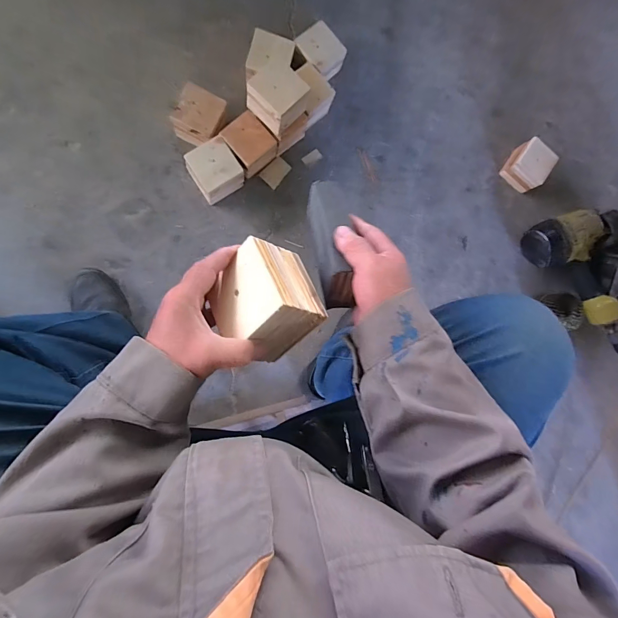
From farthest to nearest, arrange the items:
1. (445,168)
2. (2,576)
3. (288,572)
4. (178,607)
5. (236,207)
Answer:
(445,168), (236,207), (2,576), (288,572), (178,607)

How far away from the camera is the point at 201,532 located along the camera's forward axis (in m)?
0.229

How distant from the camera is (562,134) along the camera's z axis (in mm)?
972

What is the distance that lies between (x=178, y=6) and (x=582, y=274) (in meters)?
1.189

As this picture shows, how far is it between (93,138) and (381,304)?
774mm

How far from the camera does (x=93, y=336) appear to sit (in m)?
0.614

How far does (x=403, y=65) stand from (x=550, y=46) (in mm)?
431

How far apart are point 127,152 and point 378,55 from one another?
0.678m

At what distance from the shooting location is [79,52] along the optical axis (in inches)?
31.58

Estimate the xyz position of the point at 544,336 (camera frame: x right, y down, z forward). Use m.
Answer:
(0.270, 0.032, 0.405)

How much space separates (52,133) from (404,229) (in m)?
0.831

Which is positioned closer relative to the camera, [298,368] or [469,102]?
[298,368]

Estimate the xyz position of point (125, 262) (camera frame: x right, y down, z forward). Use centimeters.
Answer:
(-40.5, -10.3, 78.2)

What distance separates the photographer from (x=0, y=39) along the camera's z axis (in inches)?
31.00

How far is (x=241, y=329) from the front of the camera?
0.345m

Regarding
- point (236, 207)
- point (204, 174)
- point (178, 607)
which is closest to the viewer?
point (178, 607)

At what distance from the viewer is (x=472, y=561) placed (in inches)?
7.86

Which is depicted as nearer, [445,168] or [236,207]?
[236,207]

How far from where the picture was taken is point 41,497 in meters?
0.274

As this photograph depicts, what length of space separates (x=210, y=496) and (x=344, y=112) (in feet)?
3.014

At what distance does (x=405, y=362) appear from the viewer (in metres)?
0.337

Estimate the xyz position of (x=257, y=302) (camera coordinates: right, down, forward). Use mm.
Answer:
(-49, -6, 336)

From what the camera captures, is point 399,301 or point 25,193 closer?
point 399,301
